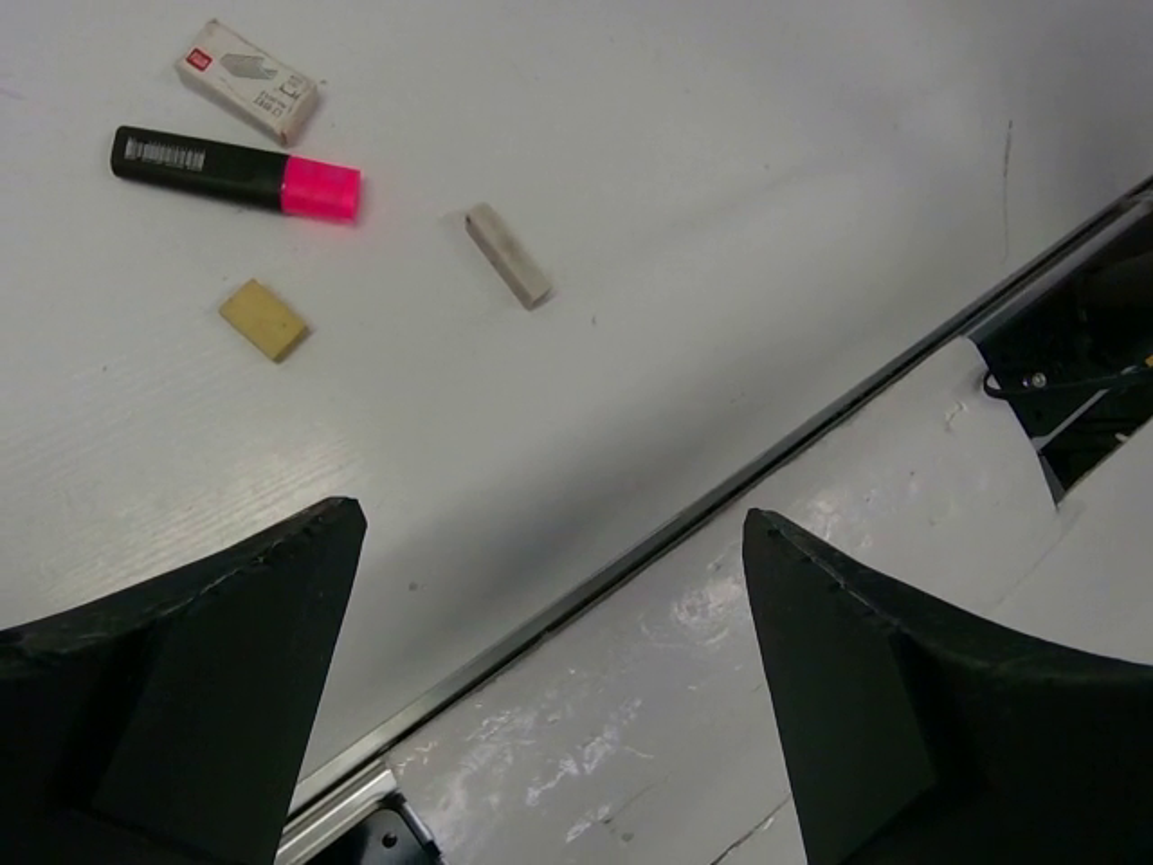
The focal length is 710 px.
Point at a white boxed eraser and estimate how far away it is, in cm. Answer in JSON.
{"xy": [222, 67], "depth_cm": 31.9}
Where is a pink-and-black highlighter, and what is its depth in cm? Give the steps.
Pixel: (278, 181)
Edges: (230, 200), (241, 145)
Size in the image = sqrt((241 - 230)^2 + (200 - 145)^2) = 56 px
True size: about 2.5 cm
Depth = focal length * true size / size in the image = 710 * 2.5 / 56 = 31.7 cm
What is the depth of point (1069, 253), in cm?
46.3
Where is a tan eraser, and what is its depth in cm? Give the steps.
Pixel: (254, 310)
Edges: (234, 293), (294, 346)
Size in the image = sqrt((294 - 234)^2 + (346 - 293)^2) = 80 px
True size: about 3.5 cm
Depth = focal length * true size / size in the image = 710 * 3.5 / 80 = 31.1 cm
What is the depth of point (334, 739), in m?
0.32
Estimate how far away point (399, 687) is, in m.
0.33
